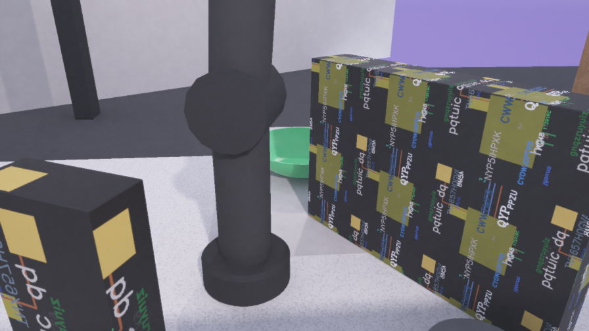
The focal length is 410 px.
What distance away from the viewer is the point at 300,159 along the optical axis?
691 mm

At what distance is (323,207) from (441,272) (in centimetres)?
16.2

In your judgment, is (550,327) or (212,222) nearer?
(550,327)

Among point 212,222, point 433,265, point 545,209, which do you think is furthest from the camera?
point 212,222

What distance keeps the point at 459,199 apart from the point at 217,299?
0.761 feet

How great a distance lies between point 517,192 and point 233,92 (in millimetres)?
224

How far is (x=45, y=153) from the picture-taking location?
2418mm

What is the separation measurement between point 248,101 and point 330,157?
0.606ft

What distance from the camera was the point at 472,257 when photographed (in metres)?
0.35

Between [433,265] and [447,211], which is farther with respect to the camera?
[433,265]

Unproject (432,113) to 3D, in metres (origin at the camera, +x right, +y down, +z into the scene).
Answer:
(0.117, -0.044, 0.350)

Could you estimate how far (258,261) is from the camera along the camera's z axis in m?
0.38

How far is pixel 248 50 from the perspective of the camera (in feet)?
0.99

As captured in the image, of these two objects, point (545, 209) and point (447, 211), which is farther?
point (447, 211)

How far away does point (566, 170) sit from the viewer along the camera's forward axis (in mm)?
279

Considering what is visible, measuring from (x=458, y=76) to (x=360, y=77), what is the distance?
0.09m

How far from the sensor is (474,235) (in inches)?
13.67

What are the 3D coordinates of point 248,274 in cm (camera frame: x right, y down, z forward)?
(-4.1, 9.7, 36.7)

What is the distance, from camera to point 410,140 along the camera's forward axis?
375 mm

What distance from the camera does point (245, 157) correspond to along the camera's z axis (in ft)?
1.10

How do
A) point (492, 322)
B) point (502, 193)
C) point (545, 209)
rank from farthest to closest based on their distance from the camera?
point (492, 322) > point (502, 193) > point (545, 209)

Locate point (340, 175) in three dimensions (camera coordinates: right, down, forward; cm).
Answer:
(5.1, 1.1, 46.2)

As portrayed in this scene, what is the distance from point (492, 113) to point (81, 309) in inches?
11.72
